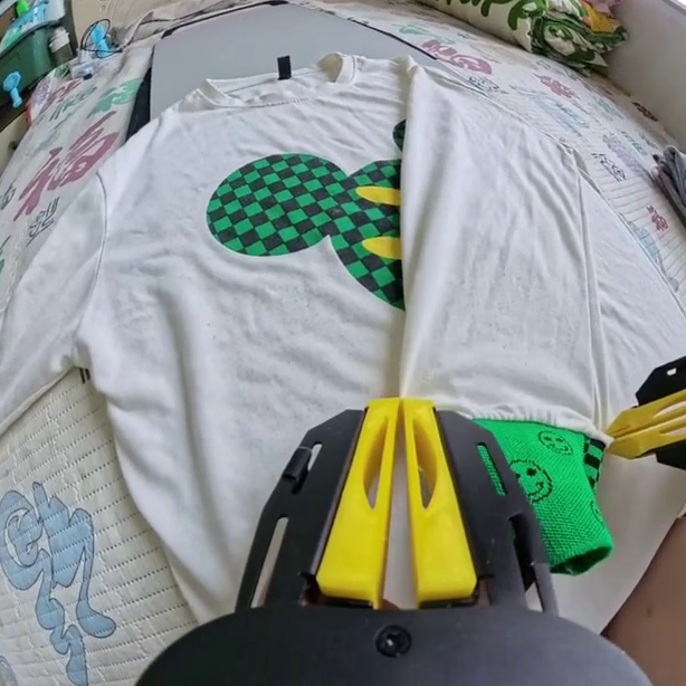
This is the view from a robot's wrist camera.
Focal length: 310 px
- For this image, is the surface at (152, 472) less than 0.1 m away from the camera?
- No
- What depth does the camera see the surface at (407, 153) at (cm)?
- That's 42.8 cm.
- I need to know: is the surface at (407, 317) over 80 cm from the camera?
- No
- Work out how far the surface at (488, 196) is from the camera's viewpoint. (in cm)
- About 40.6 cm from the camera.
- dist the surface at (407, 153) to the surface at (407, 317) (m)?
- Approximately 0.280 m.
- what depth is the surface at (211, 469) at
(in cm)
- About 27.0 cm from the camera.
